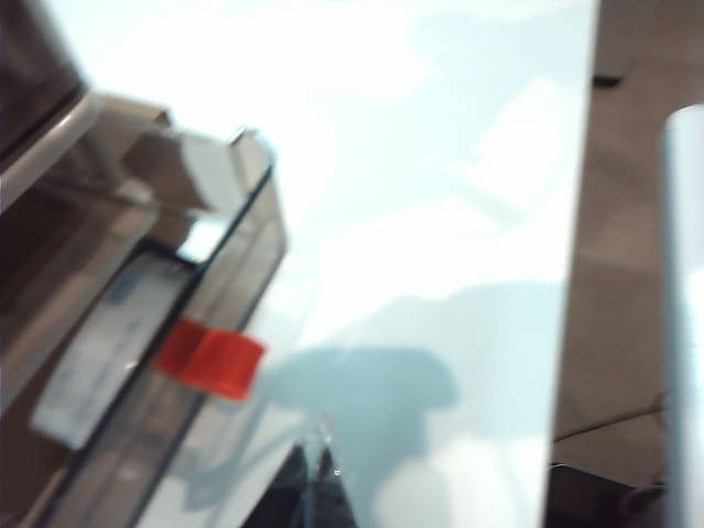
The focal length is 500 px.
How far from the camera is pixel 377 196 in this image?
0.325 m

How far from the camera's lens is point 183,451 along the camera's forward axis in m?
0.234

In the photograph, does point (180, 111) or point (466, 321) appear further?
point (180, 111)

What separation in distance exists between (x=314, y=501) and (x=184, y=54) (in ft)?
1.403

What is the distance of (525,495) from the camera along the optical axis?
22.0 centimetres

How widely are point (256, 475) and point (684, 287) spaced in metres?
0.249

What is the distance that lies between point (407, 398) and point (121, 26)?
0.418 meters

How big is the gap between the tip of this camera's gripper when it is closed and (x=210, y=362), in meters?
0.051

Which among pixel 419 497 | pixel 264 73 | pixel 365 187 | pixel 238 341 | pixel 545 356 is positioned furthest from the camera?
pixel 264 73

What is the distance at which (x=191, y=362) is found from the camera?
13.4 cm

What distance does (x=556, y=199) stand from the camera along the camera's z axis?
0.321 m

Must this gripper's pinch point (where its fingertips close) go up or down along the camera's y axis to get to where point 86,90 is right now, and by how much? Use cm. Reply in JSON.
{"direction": "up", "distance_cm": 9.1}

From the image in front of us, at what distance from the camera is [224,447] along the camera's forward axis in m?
0.235

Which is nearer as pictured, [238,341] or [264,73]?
[238,341]

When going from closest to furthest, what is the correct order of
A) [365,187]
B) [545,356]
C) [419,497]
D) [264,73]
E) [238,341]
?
[238,341] → [419,497] → [545,356] → [365,187] → [264,73]

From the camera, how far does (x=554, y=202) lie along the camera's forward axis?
31.9 cm

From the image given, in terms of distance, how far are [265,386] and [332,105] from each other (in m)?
0.225

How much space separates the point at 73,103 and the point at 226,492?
0.553ft

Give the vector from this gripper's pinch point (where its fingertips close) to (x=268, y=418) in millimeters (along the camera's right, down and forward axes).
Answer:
(-35, 36, 147)

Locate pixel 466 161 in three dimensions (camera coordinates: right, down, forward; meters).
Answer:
(0.072, -0.072, 0.343)

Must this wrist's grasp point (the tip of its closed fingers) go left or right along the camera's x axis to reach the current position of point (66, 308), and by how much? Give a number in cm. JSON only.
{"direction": "left", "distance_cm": 9.3}

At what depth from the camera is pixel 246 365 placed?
0.442ft

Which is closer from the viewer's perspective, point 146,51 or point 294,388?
point 294,388

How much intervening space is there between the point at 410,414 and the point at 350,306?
68mm

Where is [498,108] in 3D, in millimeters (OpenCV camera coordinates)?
(103, -117, 374)

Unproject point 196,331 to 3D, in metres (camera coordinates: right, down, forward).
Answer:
(-0.044, 0.018, 0.133)

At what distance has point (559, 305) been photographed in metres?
0.276
